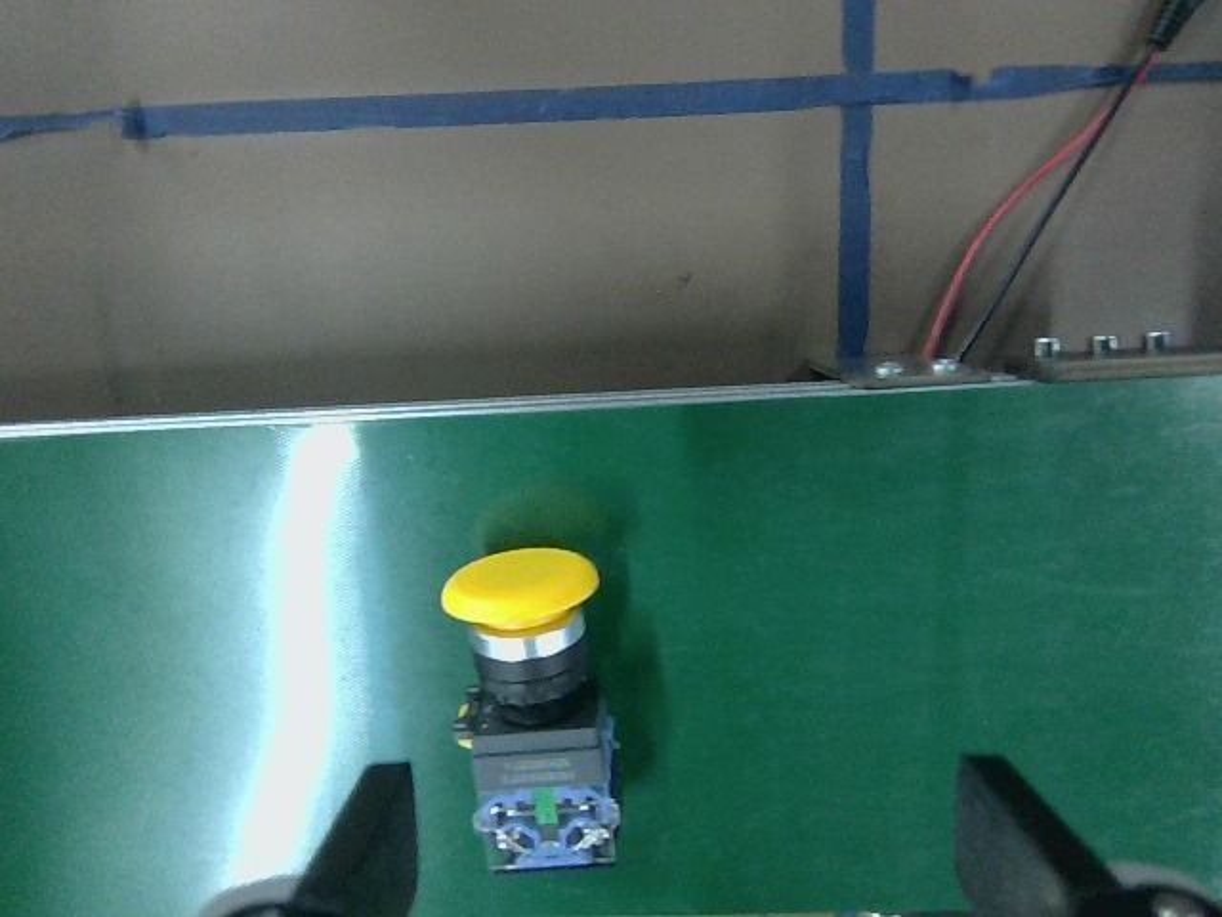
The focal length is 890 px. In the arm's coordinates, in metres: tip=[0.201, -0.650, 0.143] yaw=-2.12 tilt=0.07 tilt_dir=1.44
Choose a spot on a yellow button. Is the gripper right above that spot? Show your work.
Yellow button: pixel (531, 726)
Going straight down, the gripper lands at: (678, 625)
Error right in the picture: about -0.038 m
Error up in the picture: about -0.017 m
Picture right, in the arm's axes = (cos(yaw), sin(yaw)) = (cos(-2.12), sin(-2.12)) = (-0.522, -0.853)
Picture up, in the arm's axes = (-sin(yaw), cos(yaw)) = (0.853, -0.522)
Move = error right * picture right + error up * picture up = -0.038 * (-0.522, -0.853) + (-0.017) * (0.853, -0.522) = (0.005, 0.041) m
New position = tip + move = (0.201, -0.650) + (0.005, 0.041) = (0.206, -0.609) m
Distance to move = sqrt(0.005^2 + 0.041^2) = 0.041 m
Lined up (within 0.02 m)? 0.041 >= 0.02, so no
